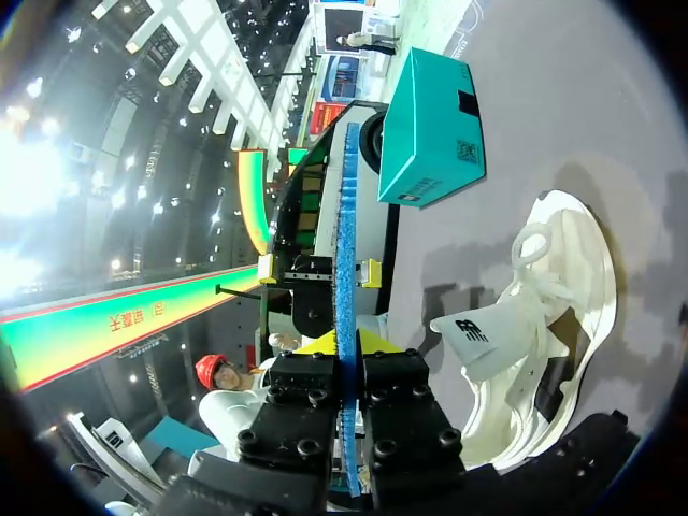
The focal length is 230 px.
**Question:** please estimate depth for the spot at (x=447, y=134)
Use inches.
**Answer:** 13.1

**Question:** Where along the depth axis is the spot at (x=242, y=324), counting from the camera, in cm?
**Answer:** 572.9

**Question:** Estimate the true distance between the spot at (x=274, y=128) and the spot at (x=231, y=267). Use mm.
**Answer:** 4419

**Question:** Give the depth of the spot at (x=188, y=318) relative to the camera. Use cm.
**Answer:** 481.7

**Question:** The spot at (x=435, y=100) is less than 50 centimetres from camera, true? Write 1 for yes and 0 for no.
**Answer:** 1

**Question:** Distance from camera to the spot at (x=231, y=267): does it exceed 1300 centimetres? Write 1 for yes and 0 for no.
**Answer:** 0

